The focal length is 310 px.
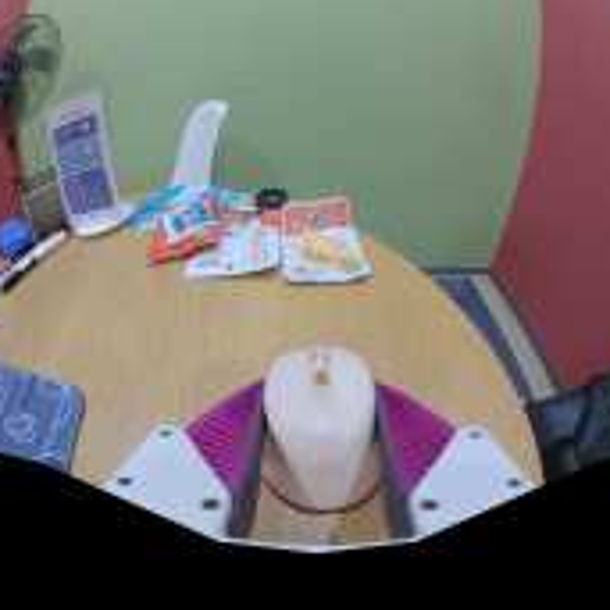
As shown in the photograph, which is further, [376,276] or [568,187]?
[568,187]

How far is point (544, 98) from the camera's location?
76.3cm

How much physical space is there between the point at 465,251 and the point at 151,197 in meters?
1.386

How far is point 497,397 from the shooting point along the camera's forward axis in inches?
7.84

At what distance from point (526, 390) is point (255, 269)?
1.178 meters

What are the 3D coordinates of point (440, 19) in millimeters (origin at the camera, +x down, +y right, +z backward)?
(-985, 472, -651)

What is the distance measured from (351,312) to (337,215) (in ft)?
0.488

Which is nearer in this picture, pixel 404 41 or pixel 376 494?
pixel 376 494

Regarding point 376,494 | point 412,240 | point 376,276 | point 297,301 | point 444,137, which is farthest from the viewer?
point 412,240

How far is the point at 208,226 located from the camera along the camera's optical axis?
1.048 ft

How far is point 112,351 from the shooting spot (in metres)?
0.226

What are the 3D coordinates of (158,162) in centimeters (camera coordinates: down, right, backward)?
(-53.8, -58.1, -103.0)

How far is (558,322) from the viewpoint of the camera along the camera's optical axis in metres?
0.940

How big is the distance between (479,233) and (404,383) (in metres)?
1.375

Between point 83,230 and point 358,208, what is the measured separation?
41.48 inches

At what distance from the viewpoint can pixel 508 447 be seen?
16.7 cm

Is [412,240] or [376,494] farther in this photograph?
[412,240]

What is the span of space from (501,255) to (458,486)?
62.75 inches

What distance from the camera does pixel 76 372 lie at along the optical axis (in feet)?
0.673

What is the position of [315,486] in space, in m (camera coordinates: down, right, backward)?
(0.090, 0.004, -0.134)

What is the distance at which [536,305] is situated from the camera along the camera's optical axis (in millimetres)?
1083

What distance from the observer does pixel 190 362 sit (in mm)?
227

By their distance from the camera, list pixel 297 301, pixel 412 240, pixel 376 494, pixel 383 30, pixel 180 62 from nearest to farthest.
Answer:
pixel 376 494
pixel 297 301
pixel 383 30
pixel 180 62
pixel 412 240
